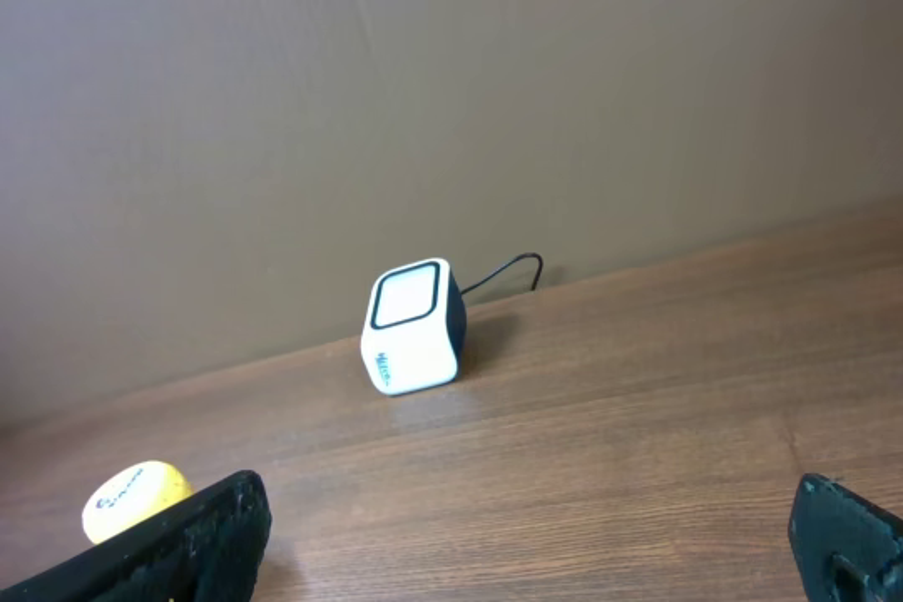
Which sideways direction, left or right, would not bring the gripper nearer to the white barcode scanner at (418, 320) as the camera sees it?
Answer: Right
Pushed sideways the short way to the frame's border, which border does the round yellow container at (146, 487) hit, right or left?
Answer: Left
